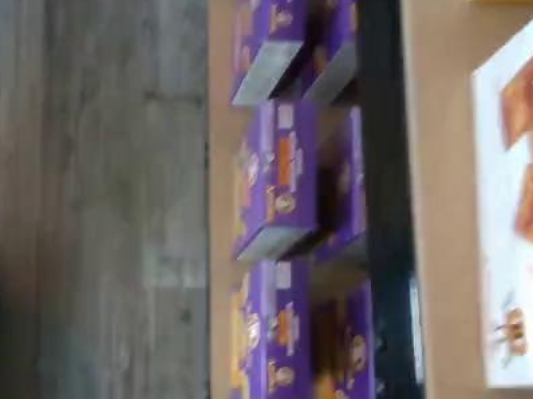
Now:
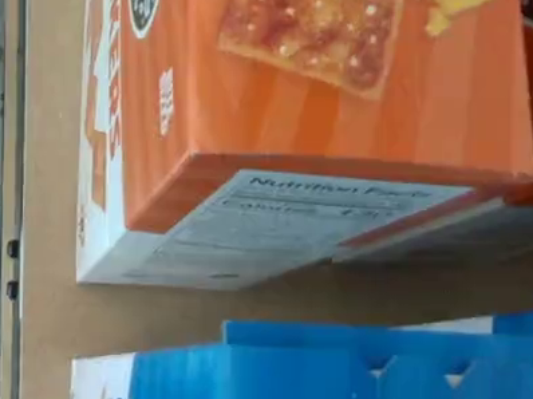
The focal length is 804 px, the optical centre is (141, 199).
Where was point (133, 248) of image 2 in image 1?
out of view
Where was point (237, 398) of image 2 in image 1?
out of view
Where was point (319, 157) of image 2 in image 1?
out of view
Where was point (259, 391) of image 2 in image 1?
out of view
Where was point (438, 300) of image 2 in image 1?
out of view
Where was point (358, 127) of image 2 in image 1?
out of view
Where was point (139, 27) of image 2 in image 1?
out of view
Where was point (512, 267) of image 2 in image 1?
out of view
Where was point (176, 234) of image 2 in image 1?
out of view
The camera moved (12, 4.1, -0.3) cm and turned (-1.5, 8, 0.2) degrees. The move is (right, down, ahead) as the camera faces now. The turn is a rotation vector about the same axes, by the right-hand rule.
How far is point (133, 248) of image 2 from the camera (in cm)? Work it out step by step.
Match in image 1: out of view, so can't triangulate
Depth by eye ≈ 25.0 cm
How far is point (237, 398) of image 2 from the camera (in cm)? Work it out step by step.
Match in image 1: out of view, so can't triangulate
Depth by eye ≈ 13.6 cm
